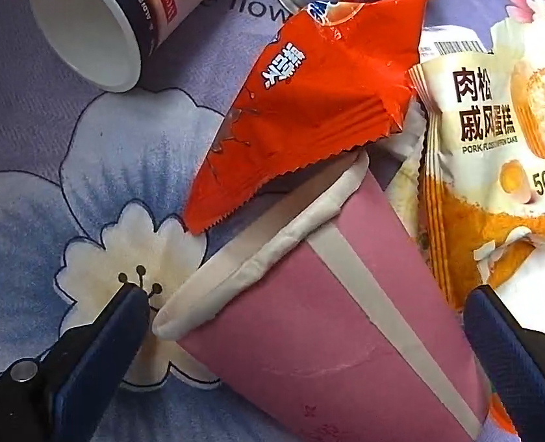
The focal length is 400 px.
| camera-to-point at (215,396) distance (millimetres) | 128 |
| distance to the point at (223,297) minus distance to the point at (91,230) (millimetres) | -45 |
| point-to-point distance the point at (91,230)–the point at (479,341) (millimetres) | 129 |
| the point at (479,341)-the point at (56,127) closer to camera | point at (479,341) |
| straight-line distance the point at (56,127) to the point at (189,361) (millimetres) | 100 |
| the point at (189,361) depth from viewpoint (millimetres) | 129 |
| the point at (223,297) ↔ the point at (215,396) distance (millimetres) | 61 |
